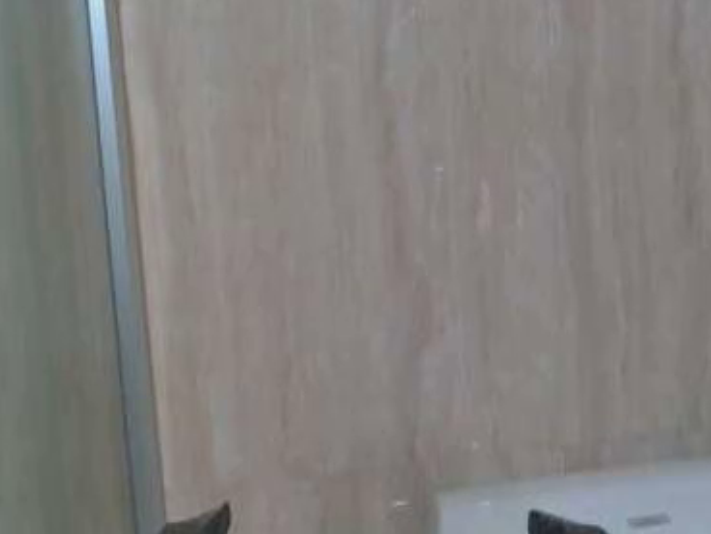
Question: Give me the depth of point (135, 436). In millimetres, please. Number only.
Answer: 853

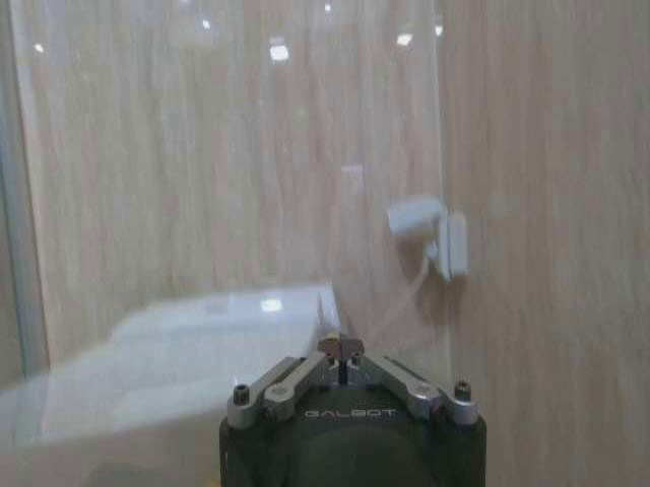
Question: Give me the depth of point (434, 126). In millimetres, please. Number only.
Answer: 756

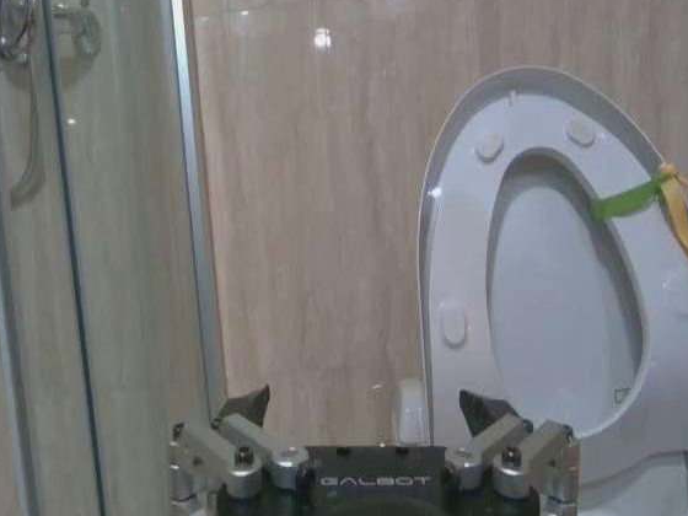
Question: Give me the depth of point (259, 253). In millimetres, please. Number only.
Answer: 884

